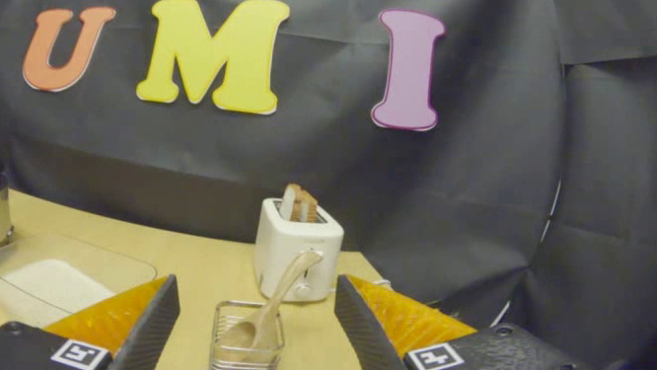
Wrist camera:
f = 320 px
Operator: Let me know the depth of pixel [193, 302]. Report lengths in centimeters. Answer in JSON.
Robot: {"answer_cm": 44.9}
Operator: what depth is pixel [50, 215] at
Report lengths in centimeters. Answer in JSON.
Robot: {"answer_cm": 58.5}
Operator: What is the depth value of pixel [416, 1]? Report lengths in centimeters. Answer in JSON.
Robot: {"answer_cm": 64.4}
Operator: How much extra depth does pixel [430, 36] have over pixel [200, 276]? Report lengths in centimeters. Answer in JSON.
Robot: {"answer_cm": 10.0}
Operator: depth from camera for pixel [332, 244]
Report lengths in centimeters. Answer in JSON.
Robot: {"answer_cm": 51.4}
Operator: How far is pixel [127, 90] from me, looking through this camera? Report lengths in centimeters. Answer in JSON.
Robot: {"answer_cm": 64.5}
